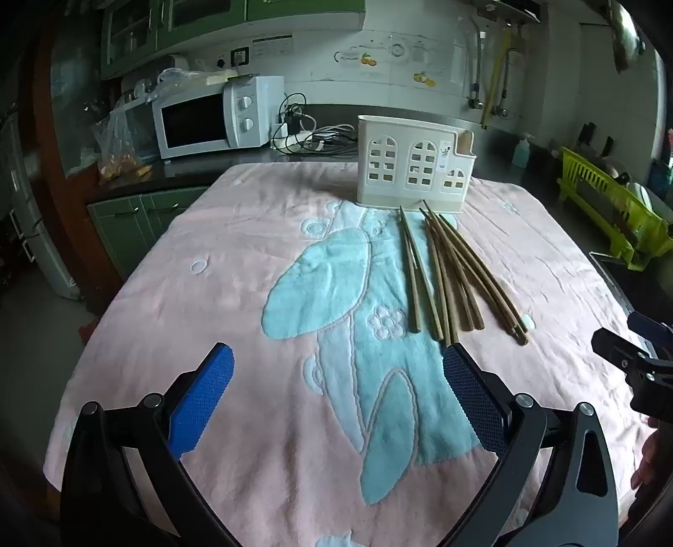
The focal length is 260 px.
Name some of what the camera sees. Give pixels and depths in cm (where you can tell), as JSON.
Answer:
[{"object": "cream utensil holder", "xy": [414, 162], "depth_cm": 35.8}, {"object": "white microwave", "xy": [210, 120], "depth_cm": 66.6}, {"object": "green dish rack", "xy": [610, 206]}]

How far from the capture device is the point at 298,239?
340 millimetres

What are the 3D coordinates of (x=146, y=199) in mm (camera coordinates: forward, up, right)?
(665, 241, -642)

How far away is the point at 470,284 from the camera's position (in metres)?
0.28

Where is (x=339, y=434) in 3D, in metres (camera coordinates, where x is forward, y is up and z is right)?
(0.164, -0.118, 0.000)

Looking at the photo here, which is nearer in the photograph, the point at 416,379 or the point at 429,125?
the point at 416,379

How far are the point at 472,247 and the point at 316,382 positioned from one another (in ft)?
0.92

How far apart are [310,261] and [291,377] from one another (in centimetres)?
14.6

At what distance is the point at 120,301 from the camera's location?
9.51 inches

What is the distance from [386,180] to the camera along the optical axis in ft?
1.26

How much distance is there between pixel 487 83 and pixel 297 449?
52.10 inches

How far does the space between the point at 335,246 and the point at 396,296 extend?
0.339 feet

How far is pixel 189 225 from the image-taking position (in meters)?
0.37

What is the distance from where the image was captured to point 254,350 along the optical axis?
0.21 meters

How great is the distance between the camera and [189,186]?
650 mm

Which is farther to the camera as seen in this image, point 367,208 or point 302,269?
point 367,208

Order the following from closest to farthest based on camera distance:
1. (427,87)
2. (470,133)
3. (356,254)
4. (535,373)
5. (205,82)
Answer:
(535,373), (356,254), (470,133), (205,82), (427,87)

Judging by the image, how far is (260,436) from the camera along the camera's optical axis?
15.7 centimetres
